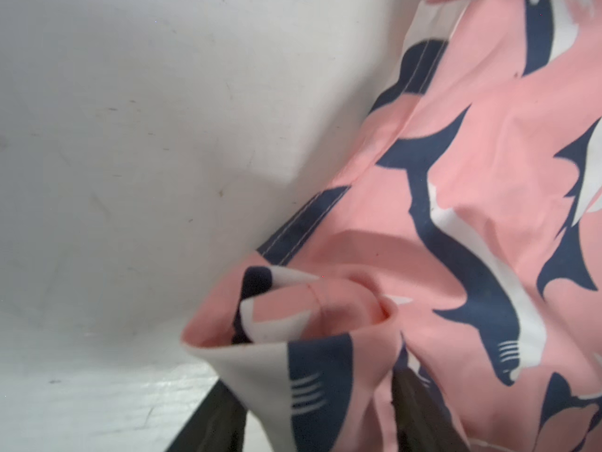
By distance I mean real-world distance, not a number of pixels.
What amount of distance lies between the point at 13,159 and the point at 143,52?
4.9cm

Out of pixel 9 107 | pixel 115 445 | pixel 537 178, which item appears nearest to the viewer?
pixel 9 107

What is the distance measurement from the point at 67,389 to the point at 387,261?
11.8cm

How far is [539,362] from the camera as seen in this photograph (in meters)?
0.156

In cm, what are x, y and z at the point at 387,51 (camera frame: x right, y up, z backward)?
(3.7, 6.9, -12.7)

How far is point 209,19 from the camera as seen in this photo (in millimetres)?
108

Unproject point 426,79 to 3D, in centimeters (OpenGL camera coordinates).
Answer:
(4.4, 4.8, -10.4)

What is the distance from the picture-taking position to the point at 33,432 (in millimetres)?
113

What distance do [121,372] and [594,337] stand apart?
23.9cm

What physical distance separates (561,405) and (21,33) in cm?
27.2

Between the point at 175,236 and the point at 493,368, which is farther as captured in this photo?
the point at 493,368

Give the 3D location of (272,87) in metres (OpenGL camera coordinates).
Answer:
(-0.010, 0.049, -0.117)

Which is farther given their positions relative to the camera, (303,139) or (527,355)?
(527,355)

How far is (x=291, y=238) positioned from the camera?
11.8cm

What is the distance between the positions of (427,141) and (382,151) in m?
0.020

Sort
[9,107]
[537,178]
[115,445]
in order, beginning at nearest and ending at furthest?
[9,107], [115,445], [537,178]

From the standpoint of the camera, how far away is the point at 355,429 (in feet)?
0.254

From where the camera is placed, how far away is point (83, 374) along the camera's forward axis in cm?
11.4

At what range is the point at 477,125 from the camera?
0.124m

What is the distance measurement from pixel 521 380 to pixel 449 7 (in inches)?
6.41

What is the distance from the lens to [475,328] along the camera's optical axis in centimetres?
13.8

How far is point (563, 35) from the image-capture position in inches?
4.46
